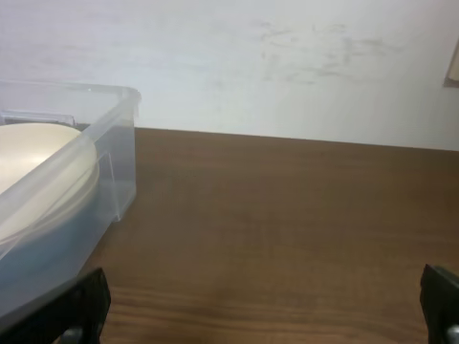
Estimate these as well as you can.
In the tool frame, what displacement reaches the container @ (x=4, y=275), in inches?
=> Move the gripper 6.6 inches left, 3.0 inches down and 3.3 inches forward.
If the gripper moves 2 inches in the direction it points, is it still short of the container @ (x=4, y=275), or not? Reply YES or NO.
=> YES
